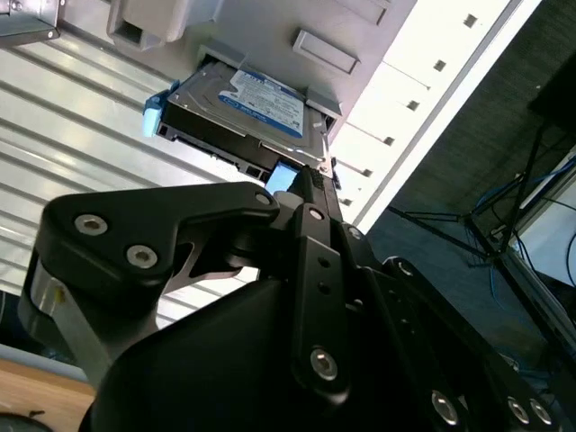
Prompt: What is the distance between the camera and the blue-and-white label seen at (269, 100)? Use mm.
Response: approximately 260 millimeters

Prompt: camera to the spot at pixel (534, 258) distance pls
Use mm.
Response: approximately 1277 millimeters

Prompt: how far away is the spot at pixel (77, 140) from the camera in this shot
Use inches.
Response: approximately 14 inches

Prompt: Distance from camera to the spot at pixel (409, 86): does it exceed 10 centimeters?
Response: yep

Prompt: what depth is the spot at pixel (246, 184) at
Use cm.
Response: approximately 12 centimeters

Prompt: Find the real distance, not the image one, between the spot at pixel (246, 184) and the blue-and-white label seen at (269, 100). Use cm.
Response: approximately 16 centimeters

